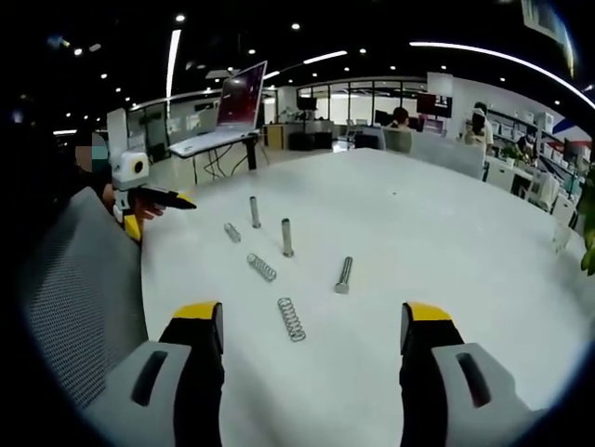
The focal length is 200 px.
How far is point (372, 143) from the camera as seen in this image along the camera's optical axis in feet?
13.914

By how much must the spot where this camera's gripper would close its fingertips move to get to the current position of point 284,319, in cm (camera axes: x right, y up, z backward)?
(-2.7, -4.7, -6.7)

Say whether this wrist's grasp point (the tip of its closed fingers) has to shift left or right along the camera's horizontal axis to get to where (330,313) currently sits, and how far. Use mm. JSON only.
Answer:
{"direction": "right", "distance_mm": 24}

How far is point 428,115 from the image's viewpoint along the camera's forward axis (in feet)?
8.238

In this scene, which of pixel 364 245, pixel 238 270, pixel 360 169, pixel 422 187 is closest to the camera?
pixel 238 270

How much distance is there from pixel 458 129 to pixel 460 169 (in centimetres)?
267.5

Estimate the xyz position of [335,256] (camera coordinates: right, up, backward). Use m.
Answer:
(0.044, -0.054, -0.283)

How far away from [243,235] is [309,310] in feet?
0.636

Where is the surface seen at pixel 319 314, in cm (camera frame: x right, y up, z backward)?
(1.5, -10.4, -19.8)

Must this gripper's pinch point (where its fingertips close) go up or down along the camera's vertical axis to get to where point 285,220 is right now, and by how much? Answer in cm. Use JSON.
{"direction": "up", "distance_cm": 6.1}

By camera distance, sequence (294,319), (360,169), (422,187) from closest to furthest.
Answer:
(294,319), (422,187), (360,169)

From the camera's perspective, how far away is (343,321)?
18.8 centimetres

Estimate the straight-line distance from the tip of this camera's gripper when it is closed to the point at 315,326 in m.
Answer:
0.078

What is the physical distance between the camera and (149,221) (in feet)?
1.305

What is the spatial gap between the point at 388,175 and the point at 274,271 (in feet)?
1.829

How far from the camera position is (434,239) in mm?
305

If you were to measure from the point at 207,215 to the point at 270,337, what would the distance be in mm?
328

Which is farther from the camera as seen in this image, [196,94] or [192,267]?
[196,94]

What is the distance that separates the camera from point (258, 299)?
0.713ft

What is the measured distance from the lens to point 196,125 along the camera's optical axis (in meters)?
4.535

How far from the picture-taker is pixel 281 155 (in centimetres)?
425.9

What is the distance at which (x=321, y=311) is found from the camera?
0.660 feet

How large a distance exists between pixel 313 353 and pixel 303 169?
643 mm

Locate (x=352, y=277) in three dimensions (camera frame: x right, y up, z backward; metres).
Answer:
(0.062, -0.076, -0.244)

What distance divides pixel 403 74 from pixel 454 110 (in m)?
2.168

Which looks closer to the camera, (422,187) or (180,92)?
(422,187)

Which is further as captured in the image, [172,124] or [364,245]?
[172,124]
